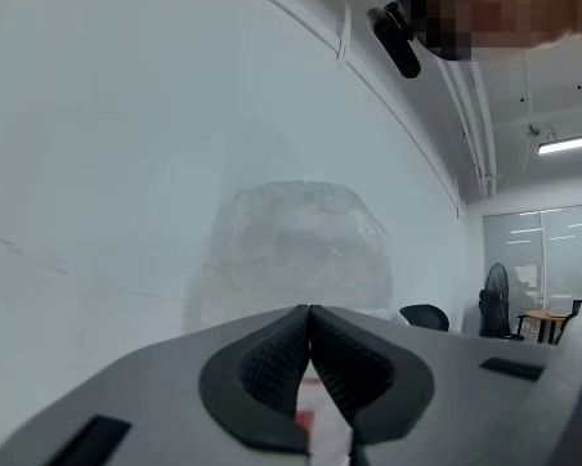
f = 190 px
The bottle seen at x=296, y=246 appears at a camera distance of 18.3 centimeters.
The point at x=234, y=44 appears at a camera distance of 36.5 centimeters.
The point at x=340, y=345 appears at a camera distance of 8.1 centimeters.
